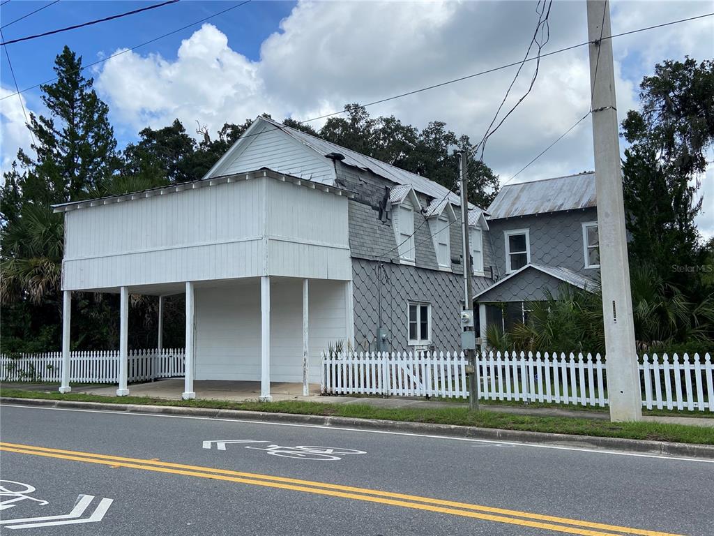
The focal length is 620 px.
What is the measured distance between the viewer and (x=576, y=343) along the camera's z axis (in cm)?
1416

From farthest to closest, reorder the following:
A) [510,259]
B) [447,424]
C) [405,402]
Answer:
[510,259]
[405,402]
[447,424]

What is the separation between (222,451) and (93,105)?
30.4 meters

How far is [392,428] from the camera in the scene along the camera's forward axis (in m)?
10.9

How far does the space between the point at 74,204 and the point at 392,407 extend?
11.4m

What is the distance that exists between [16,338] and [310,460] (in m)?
18.8

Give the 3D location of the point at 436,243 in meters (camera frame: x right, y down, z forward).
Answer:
(2.81, -0.87, 21.73)

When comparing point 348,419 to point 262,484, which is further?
point 348,419

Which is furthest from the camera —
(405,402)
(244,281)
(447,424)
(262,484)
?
(244,281)

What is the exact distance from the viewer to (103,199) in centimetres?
1722

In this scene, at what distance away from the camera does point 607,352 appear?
10.4 meters

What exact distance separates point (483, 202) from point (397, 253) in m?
29.8

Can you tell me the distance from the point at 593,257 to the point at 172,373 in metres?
15.1

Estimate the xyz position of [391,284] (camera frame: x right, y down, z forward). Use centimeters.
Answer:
(106, 50, 1895)

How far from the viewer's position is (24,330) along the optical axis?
22.8m

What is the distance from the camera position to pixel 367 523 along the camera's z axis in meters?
5.20

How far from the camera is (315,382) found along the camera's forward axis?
17.1 meters

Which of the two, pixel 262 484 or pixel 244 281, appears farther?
pixel 244 281

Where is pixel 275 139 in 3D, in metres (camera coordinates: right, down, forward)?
(-2.65, -4.16, 19.98)

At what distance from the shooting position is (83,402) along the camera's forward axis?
49.6ft

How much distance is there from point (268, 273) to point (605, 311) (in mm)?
7429

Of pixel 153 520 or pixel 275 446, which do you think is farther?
pixel 275 446

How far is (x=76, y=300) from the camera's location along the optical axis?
21953mm
